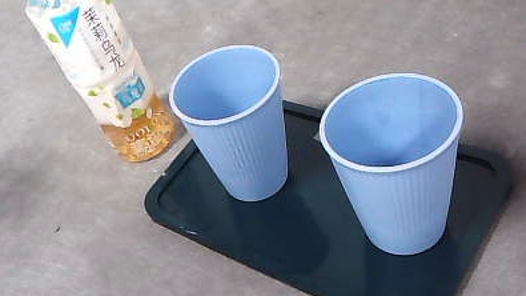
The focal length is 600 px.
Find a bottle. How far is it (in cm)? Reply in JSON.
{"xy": [72, 12], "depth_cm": 42.9}
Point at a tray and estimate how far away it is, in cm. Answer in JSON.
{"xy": [300, 238], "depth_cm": 45.4}
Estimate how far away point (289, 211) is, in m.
0.47
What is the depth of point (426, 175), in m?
0.35
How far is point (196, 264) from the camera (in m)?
0.47
